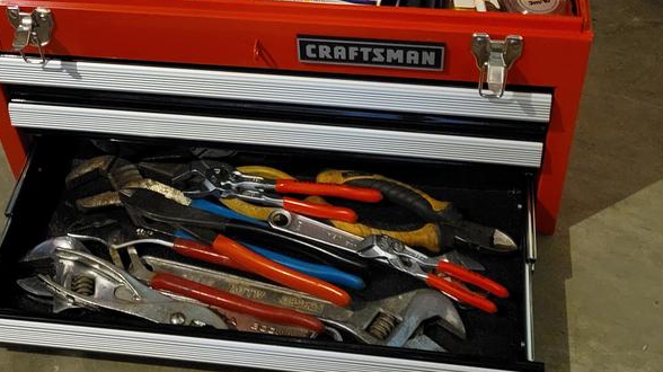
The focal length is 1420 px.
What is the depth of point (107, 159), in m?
1.257
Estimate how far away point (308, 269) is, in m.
1.161
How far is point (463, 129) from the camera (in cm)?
115.9
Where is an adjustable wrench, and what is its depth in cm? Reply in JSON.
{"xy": [357, 324], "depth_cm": 112.3}
